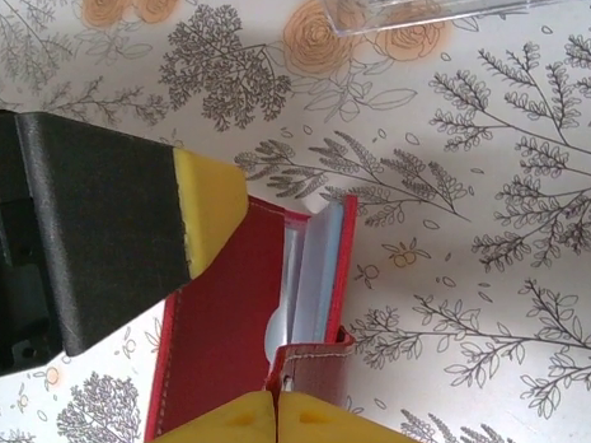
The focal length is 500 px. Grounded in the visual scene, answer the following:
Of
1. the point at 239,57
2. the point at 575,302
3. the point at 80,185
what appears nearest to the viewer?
the point at 80,185

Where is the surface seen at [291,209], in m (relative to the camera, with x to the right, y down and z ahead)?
(-0.002, -0.005, 0.226)

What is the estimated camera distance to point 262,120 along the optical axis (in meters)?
0.24

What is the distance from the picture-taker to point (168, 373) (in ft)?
0.47

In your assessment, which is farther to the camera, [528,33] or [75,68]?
[75,68]

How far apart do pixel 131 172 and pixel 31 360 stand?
0.05m

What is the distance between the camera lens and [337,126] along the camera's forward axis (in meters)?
0.22

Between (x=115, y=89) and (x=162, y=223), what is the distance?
0.611ft

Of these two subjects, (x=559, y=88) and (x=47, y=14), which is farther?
(x=47, y=14)

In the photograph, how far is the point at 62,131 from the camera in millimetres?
108

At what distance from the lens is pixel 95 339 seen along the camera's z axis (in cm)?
12.0

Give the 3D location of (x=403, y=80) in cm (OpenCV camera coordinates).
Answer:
(4.6, -6.0, 21.6)

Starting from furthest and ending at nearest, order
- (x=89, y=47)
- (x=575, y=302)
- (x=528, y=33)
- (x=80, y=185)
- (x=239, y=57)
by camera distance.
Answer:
(x=89, y=47)
(x=239, y=57)
(x=528, y=33)
(x=575, y=302)
(x=80, y=185)

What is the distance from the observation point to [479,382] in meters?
0.19

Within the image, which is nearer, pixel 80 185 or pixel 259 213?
pixel 80 185

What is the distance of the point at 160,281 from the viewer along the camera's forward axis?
0.416ft

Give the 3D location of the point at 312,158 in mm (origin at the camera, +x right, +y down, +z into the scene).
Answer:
(7, -28, 226)

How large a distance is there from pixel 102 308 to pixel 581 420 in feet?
0.53

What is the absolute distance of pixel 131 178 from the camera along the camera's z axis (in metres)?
0.12

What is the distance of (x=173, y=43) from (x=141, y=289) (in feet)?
0.61

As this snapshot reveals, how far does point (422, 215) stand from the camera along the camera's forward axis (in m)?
0.20

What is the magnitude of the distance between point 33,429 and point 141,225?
21.2 centimetres

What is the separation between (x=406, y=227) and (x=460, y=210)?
22mm
